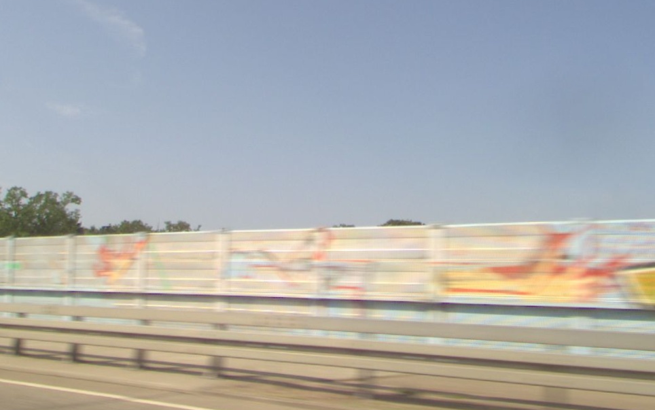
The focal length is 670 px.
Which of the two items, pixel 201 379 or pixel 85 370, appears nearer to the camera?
pixel 201 379

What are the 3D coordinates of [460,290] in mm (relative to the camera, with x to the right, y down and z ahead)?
(1942, 1220, 9931)

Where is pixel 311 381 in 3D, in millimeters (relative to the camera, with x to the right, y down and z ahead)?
(-210, 2165, 8381)

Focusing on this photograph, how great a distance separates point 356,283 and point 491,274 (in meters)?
2.14

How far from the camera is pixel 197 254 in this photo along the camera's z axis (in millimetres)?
12263

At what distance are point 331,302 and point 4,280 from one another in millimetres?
8426

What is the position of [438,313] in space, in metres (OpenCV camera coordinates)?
(1.65, 1.56, 10.02)

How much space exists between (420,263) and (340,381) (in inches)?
98.2

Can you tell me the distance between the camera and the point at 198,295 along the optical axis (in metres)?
12.1

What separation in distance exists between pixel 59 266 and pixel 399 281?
7.77 m

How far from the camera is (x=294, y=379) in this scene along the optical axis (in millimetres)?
8391

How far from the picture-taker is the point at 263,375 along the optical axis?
8587 millimetres

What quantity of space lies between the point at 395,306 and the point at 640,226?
354cm

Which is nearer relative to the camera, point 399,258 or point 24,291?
point 399,258

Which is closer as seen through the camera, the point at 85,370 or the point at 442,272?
the point at 85,370

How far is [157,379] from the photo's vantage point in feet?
26.3

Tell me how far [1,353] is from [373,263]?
6.16 m

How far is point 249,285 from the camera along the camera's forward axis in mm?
11603

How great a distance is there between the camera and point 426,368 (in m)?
6.73

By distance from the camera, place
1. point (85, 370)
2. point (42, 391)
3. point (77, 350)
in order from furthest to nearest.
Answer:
point (77, 350)
point (85, 370)
point (42, 391)

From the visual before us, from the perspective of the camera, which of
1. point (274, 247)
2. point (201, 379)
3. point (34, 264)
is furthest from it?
point (34, 264)

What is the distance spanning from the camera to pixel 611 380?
235 inches

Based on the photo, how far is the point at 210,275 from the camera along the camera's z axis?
12067 mm
